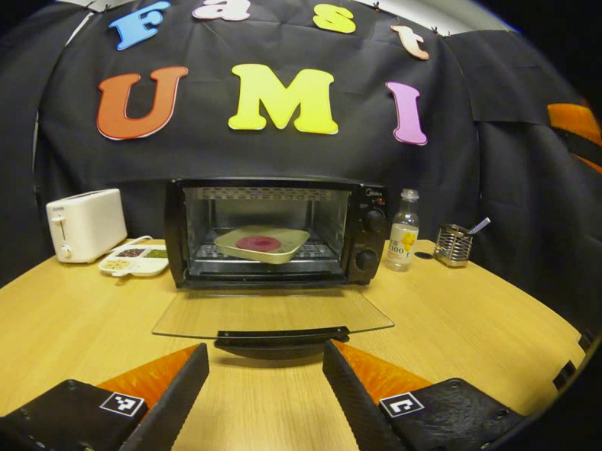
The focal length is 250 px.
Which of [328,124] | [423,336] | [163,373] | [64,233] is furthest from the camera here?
[328,124]

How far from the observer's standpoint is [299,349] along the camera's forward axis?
0.203 m

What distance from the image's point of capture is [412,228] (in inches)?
18.20

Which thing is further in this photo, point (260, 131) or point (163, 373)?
point (260, 131)

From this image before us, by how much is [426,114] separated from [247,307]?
95.3 cm

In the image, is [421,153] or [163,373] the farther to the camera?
[421,153]

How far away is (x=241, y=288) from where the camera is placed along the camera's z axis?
14.69 inches

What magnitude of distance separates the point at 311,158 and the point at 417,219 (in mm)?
380

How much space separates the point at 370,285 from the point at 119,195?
65.7 centimetres

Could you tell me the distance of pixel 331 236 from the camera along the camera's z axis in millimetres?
432

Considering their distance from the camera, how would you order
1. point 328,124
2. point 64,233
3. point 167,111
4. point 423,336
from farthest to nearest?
point 328,124 > point 167,111 > point 64,233 > point 423,336

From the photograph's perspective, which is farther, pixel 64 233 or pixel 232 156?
pixel 232 156

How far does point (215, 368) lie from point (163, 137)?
677 mm

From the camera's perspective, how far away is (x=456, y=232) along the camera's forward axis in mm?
503

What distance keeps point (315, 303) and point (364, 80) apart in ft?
2.706

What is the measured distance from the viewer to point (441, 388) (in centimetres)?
6.6

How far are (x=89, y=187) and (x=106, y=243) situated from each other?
0.962 feet

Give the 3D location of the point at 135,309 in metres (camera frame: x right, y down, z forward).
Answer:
(-0.237, 0.137, 0.275)

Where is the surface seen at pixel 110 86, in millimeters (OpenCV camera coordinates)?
(-587, -544, 482)

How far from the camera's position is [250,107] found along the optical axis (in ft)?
2.102

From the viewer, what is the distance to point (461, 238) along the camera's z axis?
19.59 inches

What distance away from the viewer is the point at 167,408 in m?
0.059

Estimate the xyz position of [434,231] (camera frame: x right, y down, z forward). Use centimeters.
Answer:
(53.6, 1.8, 87.6)
